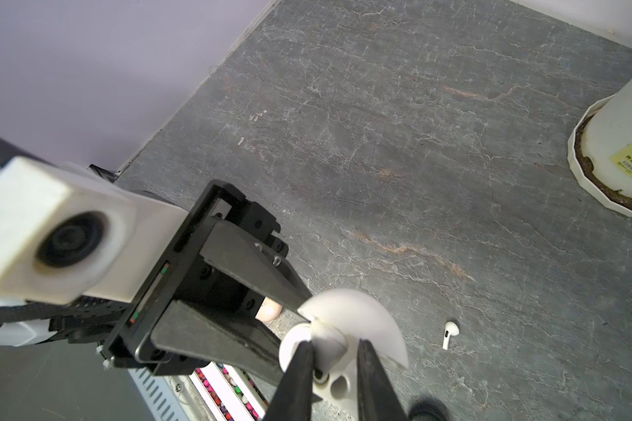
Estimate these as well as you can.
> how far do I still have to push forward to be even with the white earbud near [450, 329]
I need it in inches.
6.6 inches
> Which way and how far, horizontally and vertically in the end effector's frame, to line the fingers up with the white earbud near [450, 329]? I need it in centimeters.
14.7 centimeters right and 18.4 centimeters down
